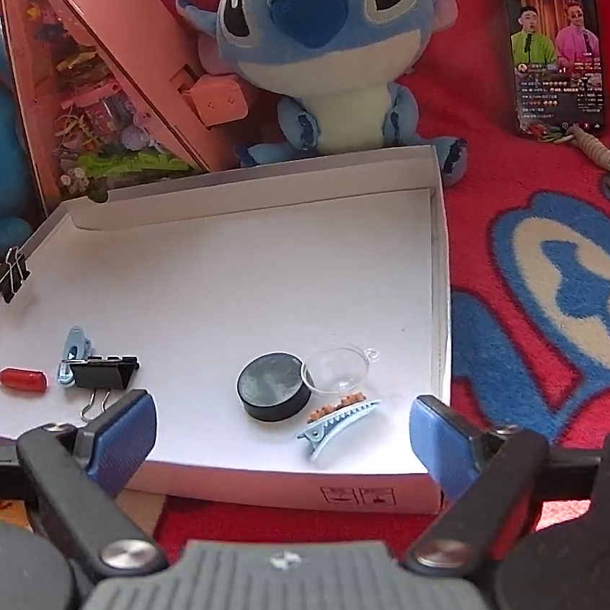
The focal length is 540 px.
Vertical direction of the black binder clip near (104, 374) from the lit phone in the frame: down
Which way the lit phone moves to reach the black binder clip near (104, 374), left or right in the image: left.
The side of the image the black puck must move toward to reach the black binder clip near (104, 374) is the left.
